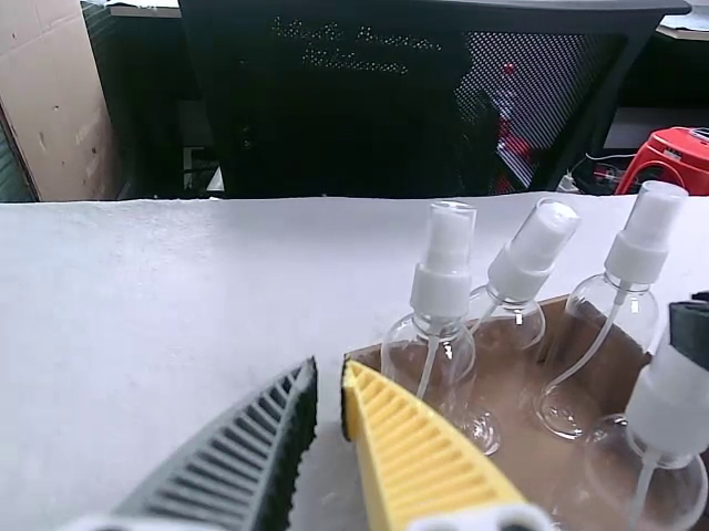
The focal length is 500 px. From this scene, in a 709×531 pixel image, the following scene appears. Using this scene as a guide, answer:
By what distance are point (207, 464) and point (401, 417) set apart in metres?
0.038

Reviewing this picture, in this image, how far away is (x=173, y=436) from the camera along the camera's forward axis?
0.287m

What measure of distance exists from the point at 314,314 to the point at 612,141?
2.230 meters

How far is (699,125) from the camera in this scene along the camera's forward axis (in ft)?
6.852

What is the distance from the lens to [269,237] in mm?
458

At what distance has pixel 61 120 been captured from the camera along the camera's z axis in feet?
3.577

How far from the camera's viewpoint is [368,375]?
0.115 meters

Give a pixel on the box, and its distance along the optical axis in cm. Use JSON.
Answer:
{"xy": [521, 433], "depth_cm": 29.6}

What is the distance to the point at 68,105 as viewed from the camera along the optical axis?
1.119 metres

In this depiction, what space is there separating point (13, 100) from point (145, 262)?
28.93 inches

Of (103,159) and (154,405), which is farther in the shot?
(103,159)

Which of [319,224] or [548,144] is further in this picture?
[548,144]

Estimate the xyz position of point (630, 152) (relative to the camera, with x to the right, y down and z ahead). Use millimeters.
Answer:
(1200, -500, 2189)

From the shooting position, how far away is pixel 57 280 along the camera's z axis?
39.6 cm

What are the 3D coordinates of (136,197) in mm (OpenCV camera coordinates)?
(-662, -209, 1514)

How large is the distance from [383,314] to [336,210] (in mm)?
160

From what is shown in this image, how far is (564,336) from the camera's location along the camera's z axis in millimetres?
289

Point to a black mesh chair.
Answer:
(443, 100)

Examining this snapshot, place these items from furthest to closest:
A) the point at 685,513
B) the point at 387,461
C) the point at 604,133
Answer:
1. the point at 604,133
2. the point at 685,513
3. the point at 387,461
